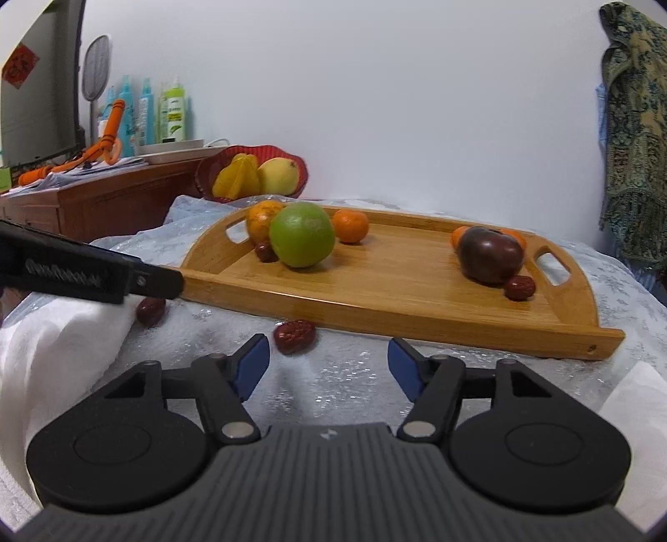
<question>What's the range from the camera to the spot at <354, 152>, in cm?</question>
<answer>70.5</answer>
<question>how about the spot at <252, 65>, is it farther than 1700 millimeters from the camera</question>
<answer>no</answer>
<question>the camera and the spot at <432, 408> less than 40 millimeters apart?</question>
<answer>no</answer>
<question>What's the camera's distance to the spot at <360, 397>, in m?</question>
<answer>0.162</answer>
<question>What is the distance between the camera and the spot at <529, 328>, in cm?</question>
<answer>16.5</answer>
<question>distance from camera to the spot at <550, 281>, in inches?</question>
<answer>10.8</answer>
